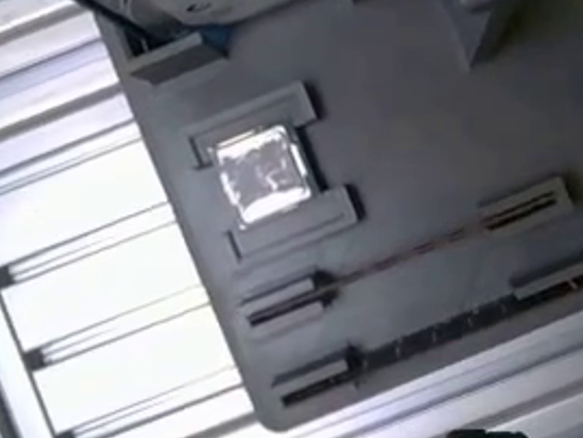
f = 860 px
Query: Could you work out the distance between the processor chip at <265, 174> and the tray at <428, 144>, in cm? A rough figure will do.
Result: 7
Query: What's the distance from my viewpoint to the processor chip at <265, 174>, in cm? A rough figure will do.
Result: 37
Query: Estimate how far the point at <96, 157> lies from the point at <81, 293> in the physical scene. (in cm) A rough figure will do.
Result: 6
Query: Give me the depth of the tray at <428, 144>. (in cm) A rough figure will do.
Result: 36
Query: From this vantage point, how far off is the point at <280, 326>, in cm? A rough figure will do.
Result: 37
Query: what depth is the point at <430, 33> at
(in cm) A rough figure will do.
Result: 36
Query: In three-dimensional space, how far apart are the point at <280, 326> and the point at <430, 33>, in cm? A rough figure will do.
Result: 14
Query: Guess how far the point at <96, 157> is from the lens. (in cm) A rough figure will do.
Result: 40
